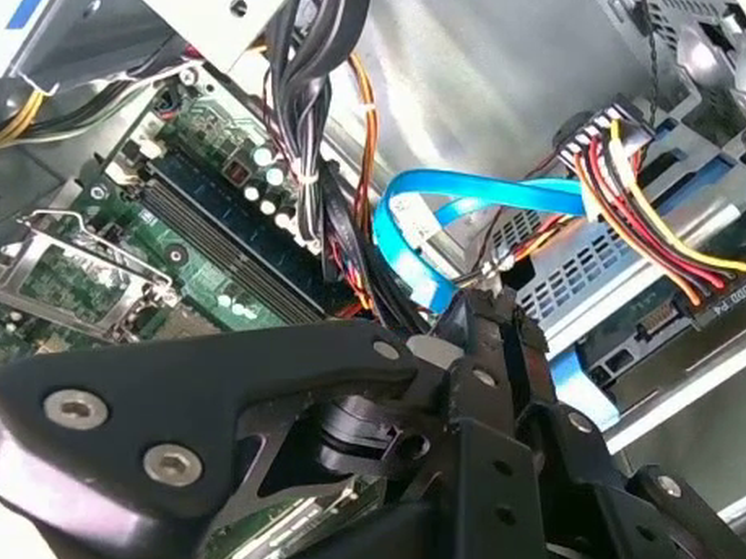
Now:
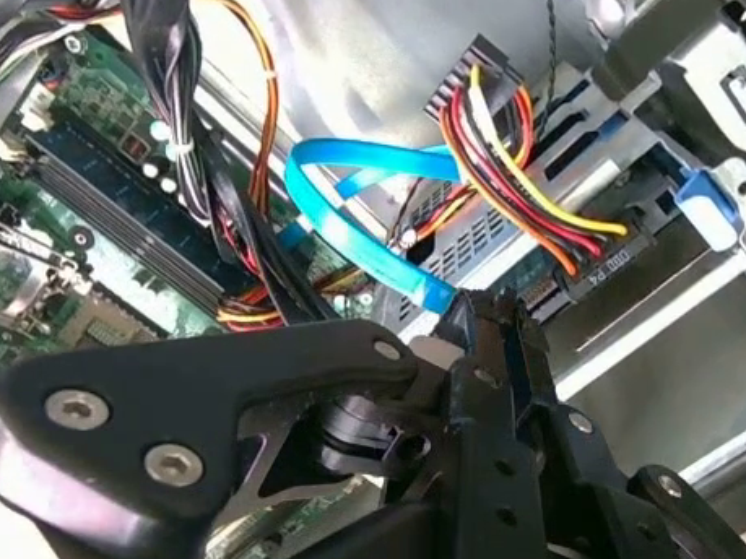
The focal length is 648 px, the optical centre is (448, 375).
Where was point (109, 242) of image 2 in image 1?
[203, 259]
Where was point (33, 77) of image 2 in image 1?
[146, 107]
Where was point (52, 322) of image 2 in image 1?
[140, 333]
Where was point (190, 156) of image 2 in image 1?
[314, 186]
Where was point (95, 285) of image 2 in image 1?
[184, 298]
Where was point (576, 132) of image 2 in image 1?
[677, 172]
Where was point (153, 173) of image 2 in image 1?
[254, 196]
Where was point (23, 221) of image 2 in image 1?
[122, 239]
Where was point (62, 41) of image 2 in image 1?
[178, 75]
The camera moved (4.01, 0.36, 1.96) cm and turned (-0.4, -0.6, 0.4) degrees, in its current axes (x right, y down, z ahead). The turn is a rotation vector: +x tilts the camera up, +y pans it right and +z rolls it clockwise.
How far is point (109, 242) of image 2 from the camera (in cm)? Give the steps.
In image 1: (203, 259)
Lens distortion: small
Without the rotation = (203, 259) rotated by (0.4, 0.6, -0.4) degrees = (210, 256)
Disparity in x = 210 - 109 = 101 px
Pixels from centre = 210 - 448 = -238 px
Depth = (focal length * move right - pixels from centre * move ahead) / disparity = (648 * 4.01 - (-238) * 1.96) / 101 = (2598.48 - (-466.48)) / 101 = 3064.96 / 101 = 30.3 cm
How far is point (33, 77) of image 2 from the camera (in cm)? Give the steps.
In image 1: (146, 107)
Lens distortion: small
Without the rotation = (146, 107) rotated by (0.4, 0.6, -0.4) degrees = (151, 105)
Disparity in x = 151 - 33 = 118 px
Pixels from centre = 151 - 448 = -297 px
Depth = (focal length * move right - pixels from centre * move ahead) / disparity = (648 * 4.01 - (-297) * 1.96) / 118 = (2598.48 - (-582.12)) / 118 = 3180.6 / 118 = 27.0 cm
